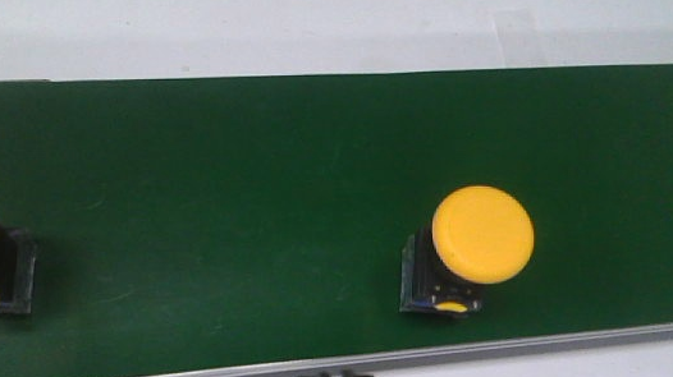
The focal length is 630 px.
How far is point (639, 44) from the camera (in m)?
0.448
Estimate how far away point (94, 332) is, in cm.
27.2
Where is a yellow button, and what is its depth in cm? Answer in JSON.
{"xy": [481, 226], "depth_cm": 23.8}
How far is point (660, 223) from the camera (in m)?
0.329
